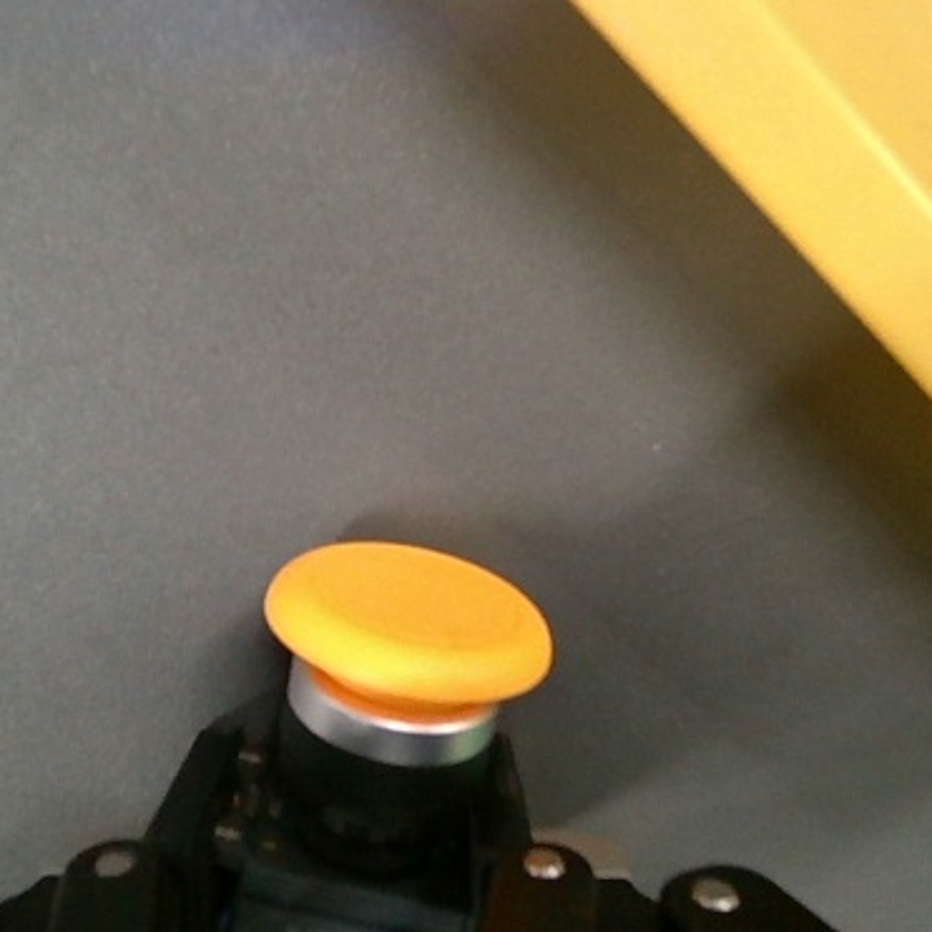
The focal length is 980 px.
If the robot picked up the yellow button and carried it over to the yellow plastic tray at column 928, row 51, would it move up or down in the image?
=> Up.
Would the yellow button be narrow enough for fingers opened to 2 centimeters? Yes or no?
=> No.
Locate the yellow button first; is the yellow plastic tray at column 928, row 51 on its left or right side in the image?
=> Right.
